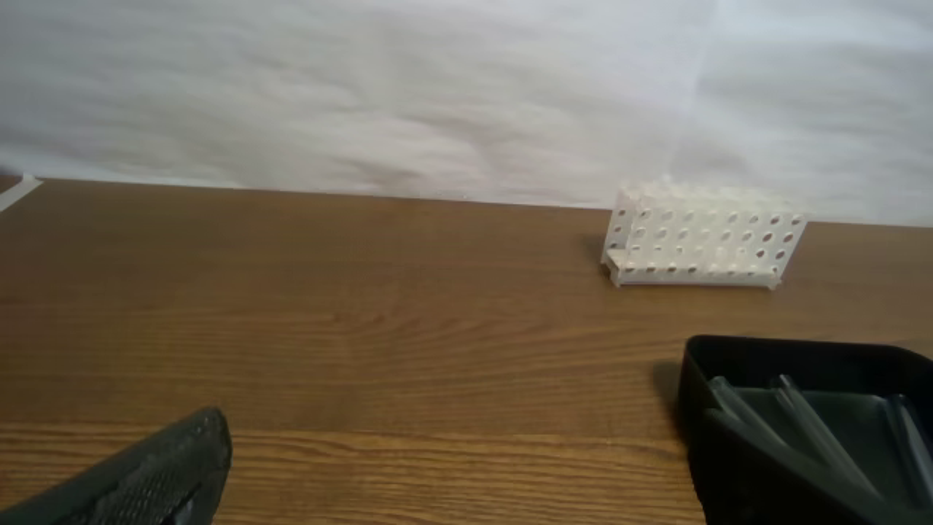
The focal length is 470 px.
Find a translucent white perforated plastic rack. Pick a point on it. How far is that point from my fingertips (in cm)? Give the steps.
Where the fingertips would meet: pixel (458, 438), depth ≈ 9.7 cm
Translucent white perforated plastic rack: pixel (694, 235), depth ≈ 45.5 cm
Ahead = object depth − fingertip depth = 45.5 − 9.7 = 35.8 cm
Right of the fingertips ≈ 22.9 cm
Down from the fingertips ≈ -6.4 cm
Distance = √(ahead² + right² + down²) = √(35.8² + 22.9² + (-6.4)²) = 43.0 cm
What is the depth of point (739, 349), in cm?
33.9
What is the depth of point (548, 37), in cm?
53.4
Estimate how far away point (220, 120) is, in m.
0.583
